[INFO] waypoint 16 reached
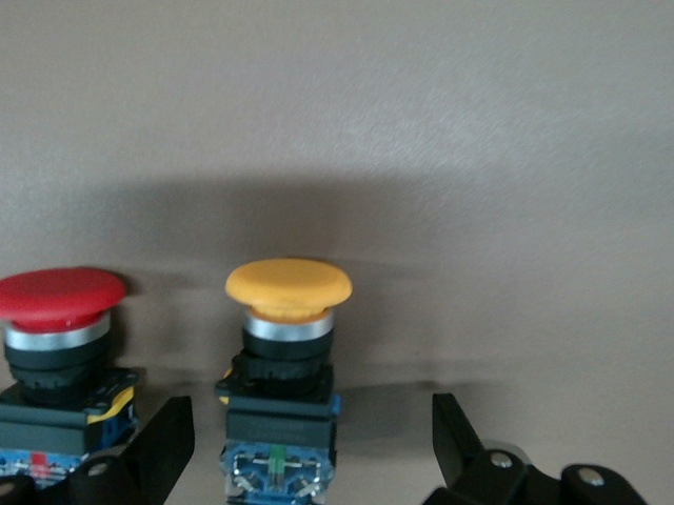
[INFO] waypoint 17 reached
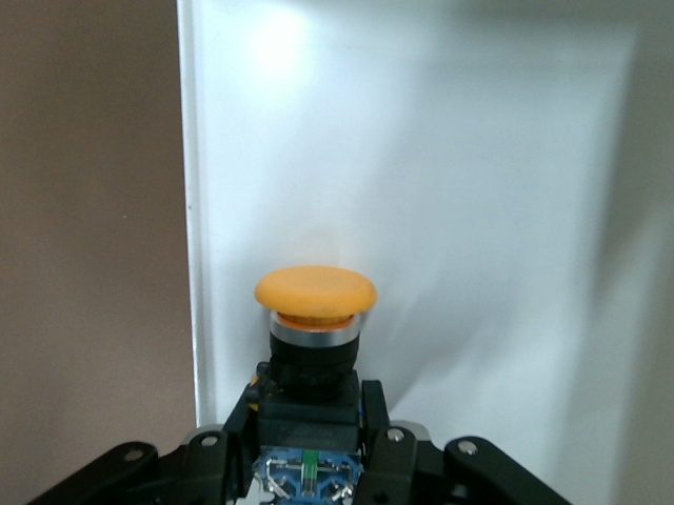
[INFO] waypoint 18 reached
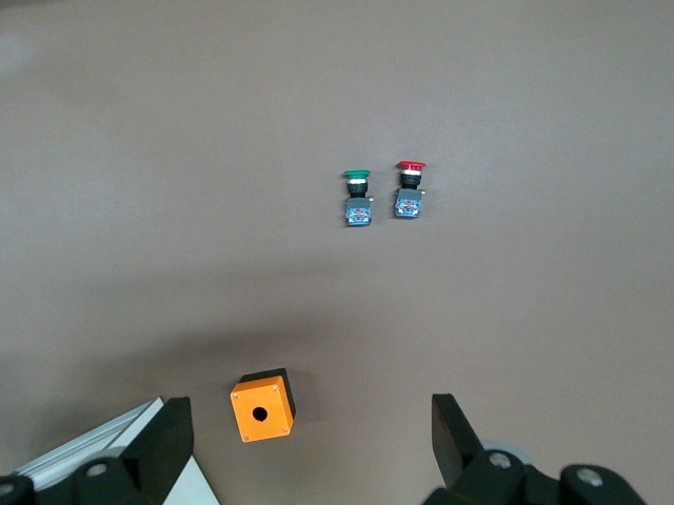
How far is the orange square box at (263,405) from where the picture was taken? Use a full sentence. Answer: Relative to the camera, the orange square box at (263,405) sits at a depth of 58.2 centimeters.
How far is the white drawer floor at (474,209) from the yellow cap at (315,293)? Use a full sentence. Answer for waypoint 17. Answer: Between the white drawer floor at (474,209) and the yellow cap at (315,293), the distance is 6.3 centimeters.
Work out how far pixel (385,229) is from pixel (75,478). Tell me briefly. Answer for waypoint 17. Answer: Pixel (385,229) and pixel (75,478) are 11.1 centimeters apart.
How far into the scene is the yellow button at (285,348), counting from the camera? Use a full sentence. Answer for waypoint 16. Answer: In camera coordinates, the yellow button at (285,348) has a depth of 12.6 centimeters.
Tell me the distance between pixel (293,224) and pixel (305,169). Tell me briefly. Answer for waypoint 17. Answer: The straight-line distance between pixel (293,224) and pixel (305,169) is 2.0 centimeters.
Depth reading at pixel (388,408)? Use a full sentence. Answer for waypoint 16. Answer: The estimated depth of pixel (388,408) from the camera is 15.6 centimeters.
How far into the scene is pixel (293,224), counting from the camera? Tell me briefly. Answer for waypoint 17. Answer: Measured from the camera, pixel (293,224) is 14.4 centimeters away.
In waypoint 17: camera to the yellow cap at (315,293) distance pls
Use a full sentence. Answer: The z-distance from the camera to the yellow cap at (315,293) is 11.9 centimeters.
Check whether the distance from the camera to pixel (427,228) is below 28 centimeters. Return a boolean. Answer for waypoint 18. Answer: False
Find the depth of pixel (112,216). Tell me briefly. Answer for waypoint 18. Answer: Pixel (112,216) appears at a camera distance of 62.4 centimeters.
